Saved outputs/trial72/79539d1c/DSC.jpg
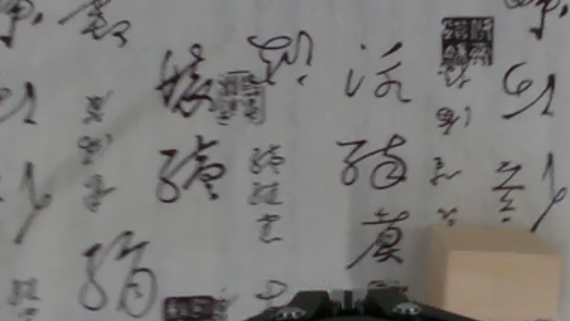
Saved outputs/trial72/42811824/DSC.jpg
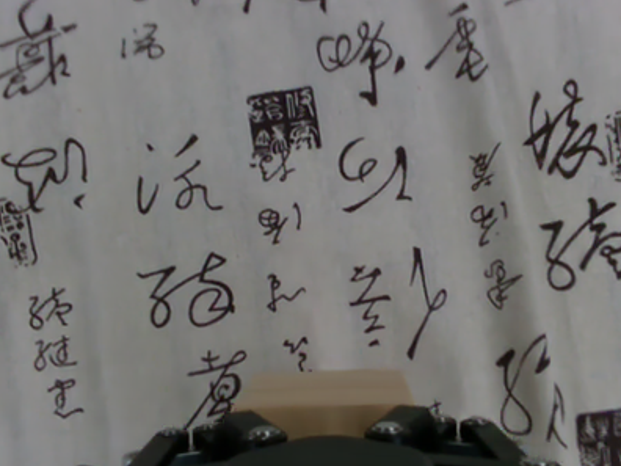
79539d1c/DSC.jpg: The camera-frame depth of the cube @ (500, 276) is thirty-four centimetres.
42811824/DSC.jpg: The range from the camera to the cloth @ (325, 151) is thirty-two centimetres.
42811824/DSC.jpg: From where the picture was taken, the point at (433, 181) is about thirty-two centimetres away.
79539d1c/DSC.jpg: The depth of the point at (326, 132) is forty centimetres.
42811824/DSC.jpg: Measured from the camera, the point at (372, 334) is thirty-two centimetres away.
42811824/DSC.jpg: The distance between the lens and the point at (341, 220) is thirty-two centimetres.
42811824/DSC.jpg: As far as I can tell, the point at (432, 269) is thirty-two centimetres from the camera.
